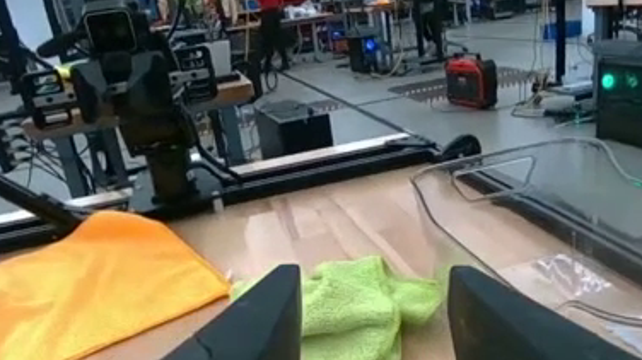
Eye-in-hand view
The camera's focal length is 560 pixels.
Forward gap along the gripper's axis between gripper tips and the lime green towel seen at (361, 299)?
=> 259 mm
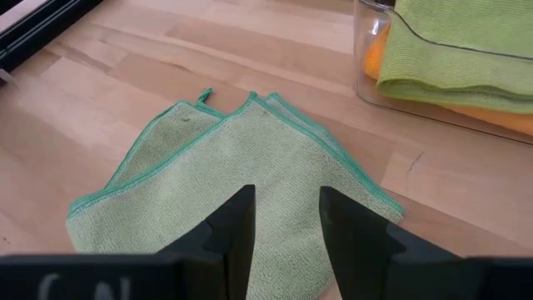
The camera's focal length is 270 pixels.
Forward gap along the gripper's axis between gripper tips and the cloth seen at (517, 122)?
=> 115 mm
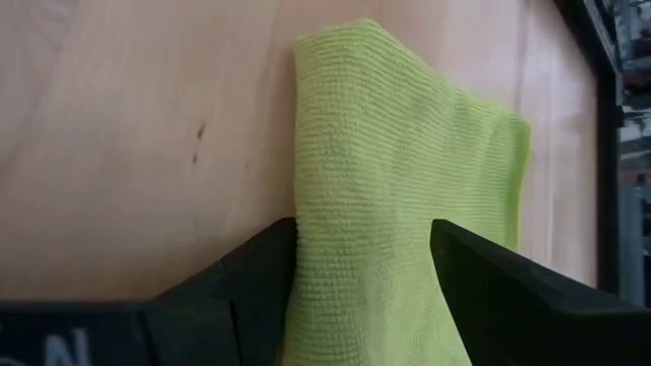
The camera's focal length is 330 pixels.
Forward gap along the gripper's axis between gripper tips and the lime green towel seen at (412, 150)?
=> 32 mm
